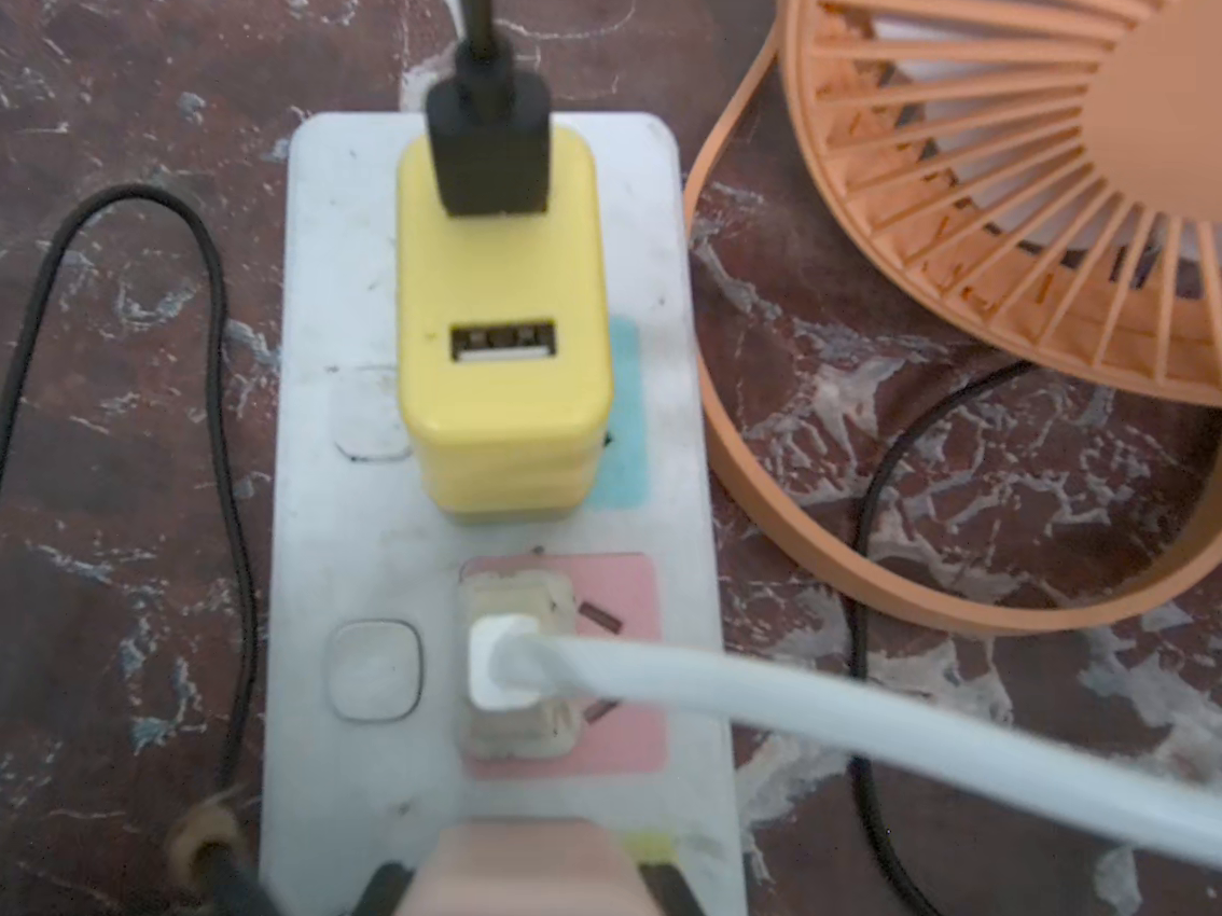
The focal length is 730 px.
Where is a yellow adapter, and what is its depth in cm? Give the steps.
Location: (501, 278)
Edges: (398, 332), (607, 317)
Size in the image = sqrt((607 - 398)**2 + (332 - 317)**2) = 210 px
True size ~ 2.5 cm
Depth = focal length * true size / size in the image = 730 * 2.5 / 210 = 8.7 cm
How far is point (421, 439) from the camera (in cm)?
8.7
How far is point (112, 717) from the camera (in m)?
0.147
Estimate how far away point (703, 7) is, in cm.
19.2
